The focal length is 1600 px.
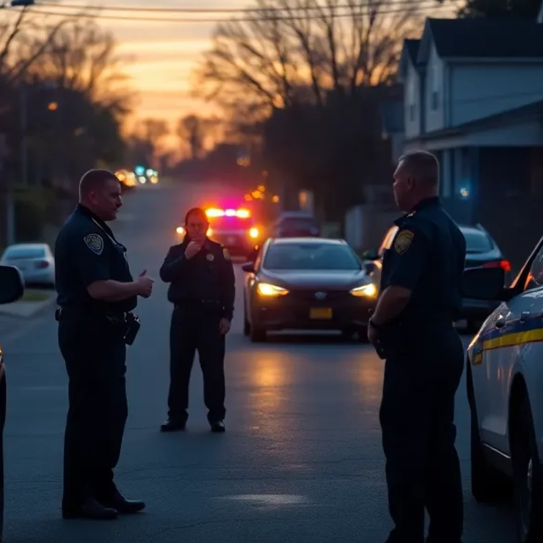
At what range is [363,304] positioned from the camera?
23.4 meters

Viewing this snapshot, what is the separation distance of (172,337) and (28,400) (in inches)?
117

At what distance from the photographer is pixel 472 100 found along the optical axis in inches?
2063

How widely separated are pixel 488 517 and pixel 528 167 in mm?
38499

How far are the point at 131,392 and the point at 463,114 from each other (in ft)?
119

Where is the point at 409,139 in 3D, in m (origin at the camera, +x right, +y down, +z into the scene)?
(4.97, -4.79, 57.76)

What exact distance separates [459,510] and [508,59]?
45317 mm

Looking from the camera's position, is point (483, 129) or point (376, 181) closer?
point (483, 129)

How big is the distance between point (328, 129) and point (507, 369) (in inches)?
2754

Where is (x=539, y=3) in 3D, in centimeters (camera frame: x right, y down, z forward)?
(989, -989, 5893)

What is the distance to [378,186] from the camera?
73.5m

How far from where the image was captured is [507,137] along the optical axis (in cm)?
4438

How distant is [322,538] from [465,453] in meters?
4.07

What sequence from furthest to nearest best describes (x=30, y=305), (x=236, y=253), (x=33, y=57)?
(x=33, y=57) → (x=236, y=253) → (x=30, y=305)

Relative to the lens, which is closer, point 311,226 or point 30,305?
point 30,305

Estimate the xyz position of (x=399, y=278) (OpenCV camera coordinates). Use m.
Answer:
(0.61, 0.03, 7.56)

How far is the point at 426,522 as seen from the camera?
9.40 meters

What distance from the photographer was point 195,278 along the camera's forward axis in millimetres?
14244

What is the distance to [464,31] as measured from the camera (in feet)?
173

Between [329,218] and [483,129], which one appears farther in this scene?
[329,218]

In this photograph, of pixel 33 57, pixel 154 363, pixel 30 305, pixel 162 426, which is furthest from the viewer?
pixel 33 57

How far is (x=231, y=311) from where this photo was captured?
576 inches

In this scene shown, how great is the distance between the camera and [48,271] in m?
43.9
